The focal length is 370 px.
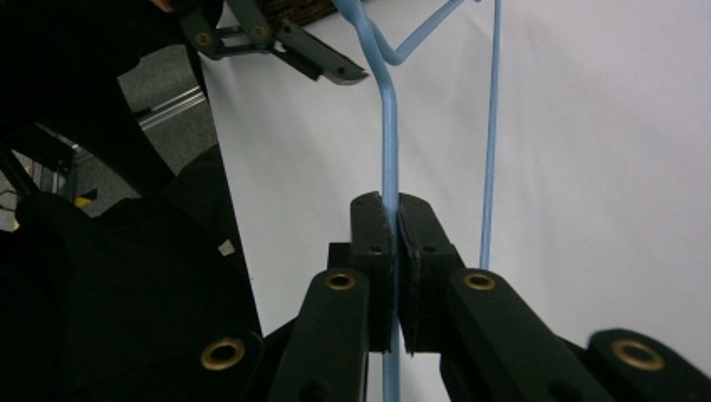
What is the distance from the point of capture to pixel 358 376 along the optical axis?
1.90 inches

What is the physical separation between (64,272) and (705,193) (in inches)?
16.27

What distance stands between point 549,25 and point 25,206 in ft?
1.452

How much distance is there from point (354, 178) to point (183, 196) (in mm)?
234

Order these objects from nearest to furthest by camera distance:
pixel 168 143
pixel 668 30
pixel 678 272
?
pixel 678 272, pixel 668 30, pixel 168 143

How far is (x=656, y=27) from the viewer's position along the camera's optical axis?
25.6 cm

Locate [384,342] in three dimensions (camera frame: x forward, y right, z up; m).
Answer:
(0.077, 0.006, -0.030)

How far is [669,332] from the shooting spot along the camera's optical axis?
6.87 inches

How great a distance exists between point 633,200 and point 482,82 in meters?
0.125

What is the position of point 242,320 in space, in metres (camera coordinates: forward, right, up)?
(0.281, -0.087, -0.093)

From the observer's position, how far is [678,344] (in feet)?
0.564

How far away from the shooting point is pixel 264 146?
0.290m

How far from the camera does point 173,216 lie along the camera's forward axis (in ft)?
1.142

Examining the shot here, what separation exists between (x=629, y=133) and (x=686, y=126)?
30mm

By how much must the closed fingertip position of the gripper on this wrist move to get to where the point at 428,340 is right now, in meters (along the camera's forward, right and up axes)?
(-0.034, 0.007, -0.024)

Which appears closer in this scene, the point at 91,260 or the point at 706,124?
the point at 706,124

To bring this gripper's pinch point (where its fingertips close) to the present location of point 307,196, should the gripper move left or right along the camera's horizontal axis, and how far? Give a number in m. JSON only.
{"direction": "left", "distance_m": 0.042}

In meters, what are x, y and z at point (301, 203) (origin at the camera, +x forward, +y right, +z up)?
(0.257, -0.038, -0.002)

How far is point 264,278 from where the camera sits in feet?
0.778

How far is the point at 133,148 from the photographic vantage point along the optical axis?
0.496 metres

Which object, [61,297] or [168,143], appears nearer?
[61,297]

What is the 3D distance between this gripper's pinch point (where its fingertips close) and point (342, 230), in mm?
130

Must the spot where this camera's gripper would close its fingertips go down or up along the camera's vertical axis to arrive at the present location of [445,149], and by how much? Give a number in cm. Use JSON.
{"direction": "up", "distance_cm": 4.1}

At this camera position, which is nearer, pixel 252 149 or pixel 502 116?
pixel 502 116

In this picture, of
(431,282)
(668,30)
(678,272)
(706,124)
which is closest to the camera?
(431,282)

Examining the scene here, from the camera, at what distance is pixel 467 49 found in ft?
0.946

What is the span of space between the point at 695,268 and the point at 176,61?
1636 mm
